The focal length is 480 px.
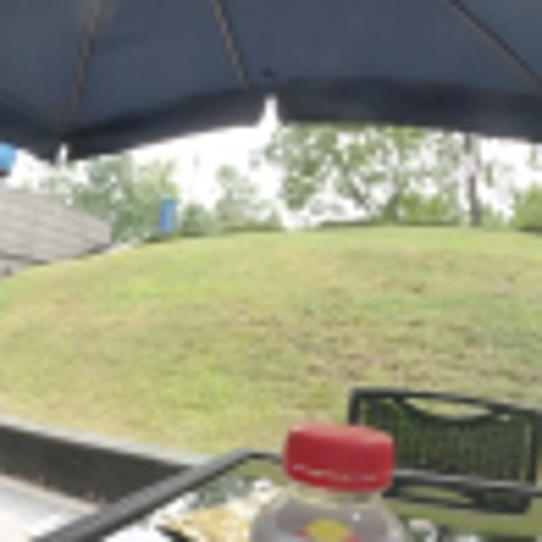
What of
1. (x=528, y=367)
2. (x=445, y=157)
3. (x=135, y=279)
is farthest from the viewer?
(x=135, y=279)

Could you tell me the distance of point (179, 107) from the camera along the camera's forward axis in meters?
2.258

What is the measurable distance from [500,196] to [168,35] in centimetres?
389.4

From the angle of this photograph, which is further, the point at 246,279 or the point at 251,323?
the point at 246,279

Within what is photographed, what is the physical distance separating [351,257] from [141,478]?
331.9 centimetres

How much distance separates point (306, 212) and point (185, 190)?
1406 millimetres

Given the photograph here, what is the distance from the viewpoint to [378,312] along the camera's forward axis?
412.9cm

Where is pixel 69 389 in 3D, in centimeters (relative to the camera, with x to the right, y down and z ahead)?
(-177.9, 95.2, 389.1)

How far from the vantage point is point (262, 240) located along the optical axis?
5.461 meters

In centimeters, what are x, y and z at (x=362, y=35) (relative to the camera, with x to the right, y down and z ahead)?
(32.9, -94.4, 170.3)

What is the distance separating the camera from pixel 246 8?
5.495ft

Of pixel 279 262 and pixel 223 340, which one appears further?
pixel 279 262

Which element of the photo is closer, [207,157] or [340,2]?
[340,2]

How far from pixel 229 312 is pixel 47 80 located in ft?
9.414

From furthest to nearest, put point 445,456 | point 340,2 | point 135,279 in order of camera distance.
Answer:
point 135,279, point 340,2, point 445,456

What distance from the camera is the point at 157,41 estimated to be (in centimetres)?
188.2

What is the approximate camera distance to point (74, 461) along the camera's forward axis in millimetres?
2326

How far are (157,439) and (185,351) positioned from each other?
975 millimetres

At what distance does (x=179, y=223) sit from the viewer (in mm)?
5491

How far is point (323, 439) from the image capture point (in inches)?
5.75

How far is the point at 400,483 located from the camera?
29.17 inches

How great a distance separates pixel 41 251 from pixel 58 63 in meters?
4.830

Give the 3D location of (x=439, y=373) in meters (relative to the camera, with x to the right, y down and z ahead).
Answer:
(1.272, 0.730, 3.438)
